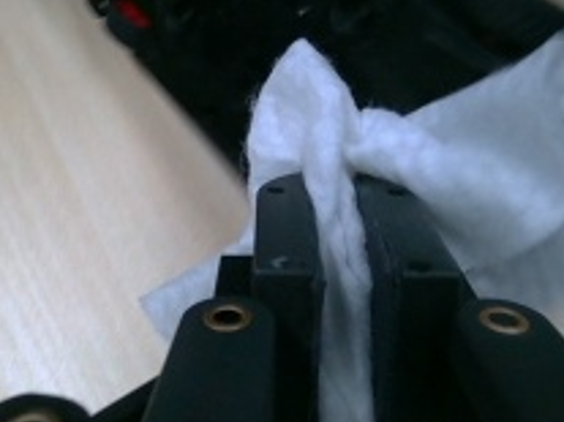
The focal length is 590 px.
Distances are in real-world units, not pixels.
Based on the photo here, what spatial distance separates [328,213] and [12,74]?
0.125m

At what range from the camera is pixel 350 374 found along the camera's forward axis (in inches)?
3.47

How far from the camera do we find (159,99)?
6.60 inches

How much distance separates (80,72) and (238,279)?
114 mm

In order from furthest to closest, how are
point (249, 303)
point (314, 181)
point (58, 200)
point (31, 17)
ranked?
point (31, 17), point (58, 200), point (314, 181), point (249, 303)

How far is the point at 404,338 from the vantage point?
0.075m

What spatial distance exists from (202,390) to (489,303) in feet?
0.116

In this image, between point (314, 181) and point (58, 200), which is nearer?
point (314, 181)

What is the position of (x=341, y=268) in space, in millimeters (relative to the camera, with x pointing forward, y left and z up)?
(91, -9, -9)

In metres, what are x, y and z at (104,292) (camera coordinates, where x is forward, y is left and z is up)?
(0.141, 0.042, -0.019)

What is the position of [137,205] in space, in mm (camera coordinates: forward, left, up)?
(152, 37, 2)

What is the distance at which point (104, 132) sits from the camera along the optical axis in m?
0.163

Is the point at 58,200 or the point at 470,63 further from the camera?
the point at 58,200

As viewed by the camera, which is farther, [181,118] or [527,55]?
[181,118]

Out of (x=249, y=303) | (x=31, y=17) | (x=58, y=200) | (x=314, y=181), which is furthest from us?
(x=31, y=17)

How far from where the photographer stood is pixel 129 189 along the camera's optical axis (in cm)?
15.4

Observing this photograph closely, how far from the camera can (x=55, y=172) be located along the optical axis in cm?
15.7

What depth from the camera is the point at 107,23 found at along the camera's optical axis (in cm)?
16.7

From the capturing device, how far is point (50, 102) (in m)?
0.168

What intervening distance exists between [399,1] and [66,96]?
0.100 meters

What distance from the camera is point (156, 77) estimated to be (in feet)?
0.548

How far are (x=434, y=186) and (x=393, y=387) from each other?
1.38 inches

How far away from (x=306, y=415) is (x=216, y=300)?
0.020 meters
